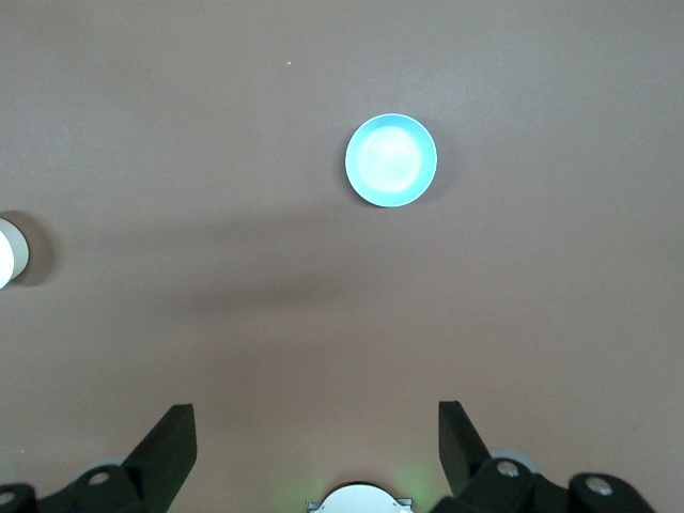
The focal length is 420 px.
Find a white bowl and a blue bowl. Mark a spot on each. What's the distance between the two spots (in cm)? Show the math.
White bowl: at (9, 251), depth ≈ 58.4 cm
Blue bowl: at (392, 160), depth ≈ 57.8 cm
Offset in the image plane ≈ 56.0 cm
Depth offset = 58.4 - 57.8 = 0.6 cm
Total distance = √(offset in the image plane² + depth offset²) = √(56.0² + 0.6²) = 56.0 cm
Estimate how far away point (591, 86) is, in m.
0.546
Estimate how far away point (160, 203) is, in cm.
61.1
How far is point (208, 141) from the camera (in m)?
0.586
